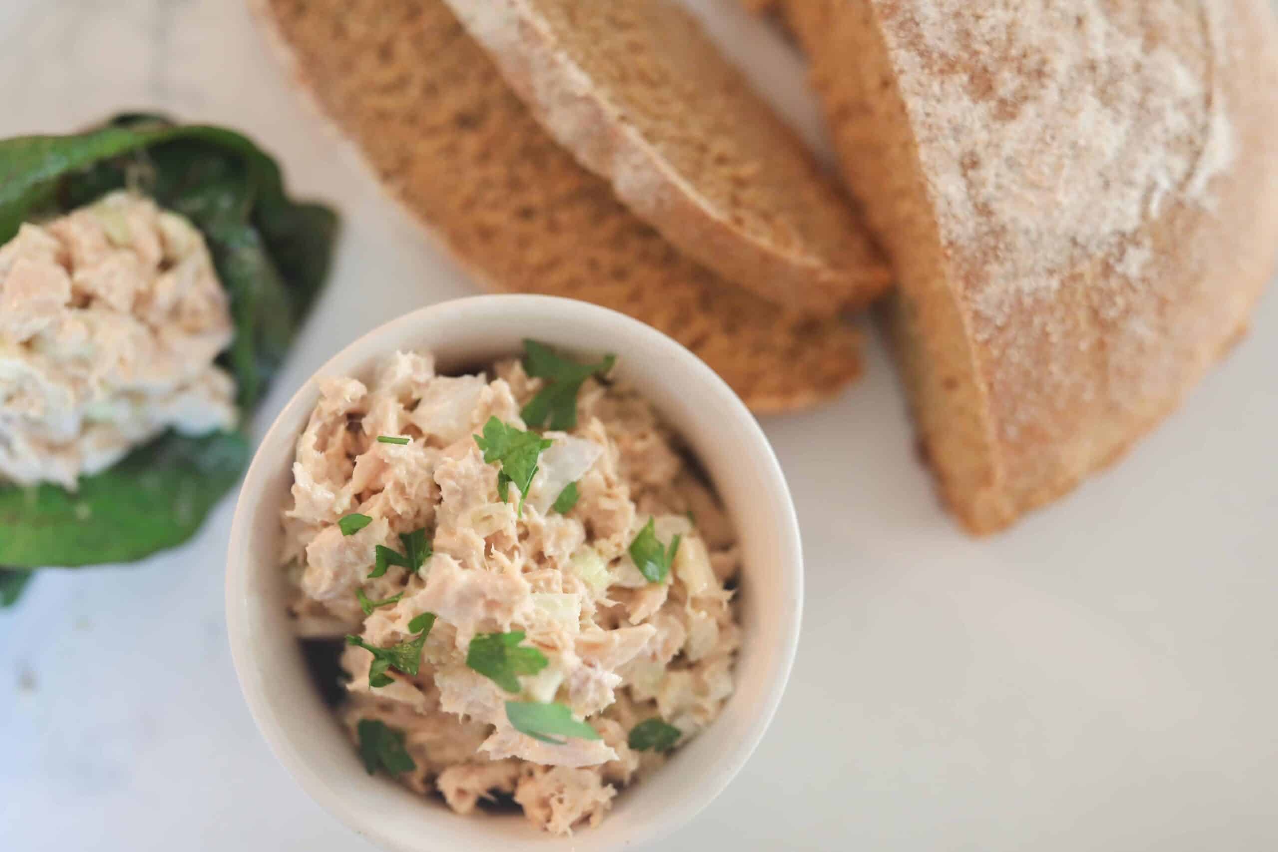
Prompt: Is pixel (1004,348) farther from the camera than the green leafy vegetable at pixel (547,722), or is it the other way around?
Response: Pixel (1004,348).

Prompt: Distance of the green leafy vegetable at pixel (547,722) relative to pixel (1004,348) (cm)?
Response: 14 cm.

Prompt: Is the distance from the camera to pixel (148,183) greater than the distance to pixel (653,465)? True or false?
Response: True.

